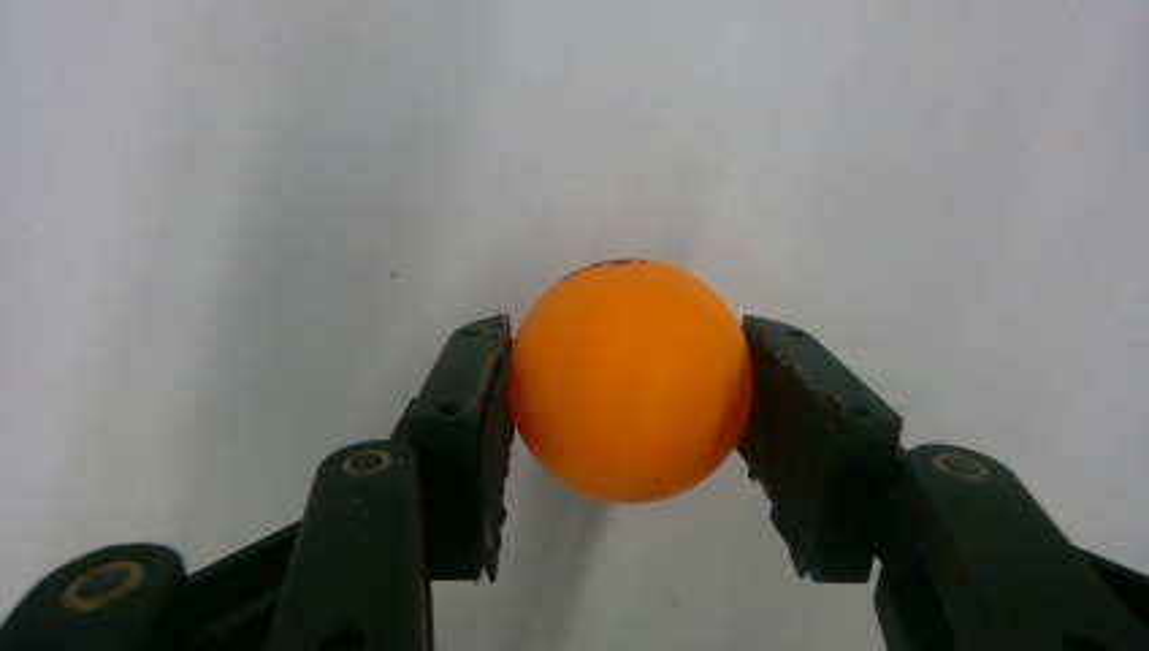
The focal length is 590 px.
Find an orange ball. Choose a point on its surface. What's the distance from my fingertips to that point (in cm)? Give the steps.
Where the fingertips would meet: at (624, 365), depth ≈ 11.4 cm
Orange ball: at (632, 372), depth ≈ 7.8 cm
Forward = object depth − fingertip depth = 7.8 − 11.4 = -3.6 cm
Right of the fingertips ≈ -0.2 cm
Down from the fingertips ≈ -0.1 cm
Straight-line distance = √(forward² + right² + down²) = √((-3.6)² + (-0.2)² + (-0.1)²) = 3.6 cm
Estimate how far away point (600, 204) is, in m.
0.147
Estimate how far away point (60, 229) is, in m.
0.151
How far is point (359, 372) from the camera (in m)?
0.152
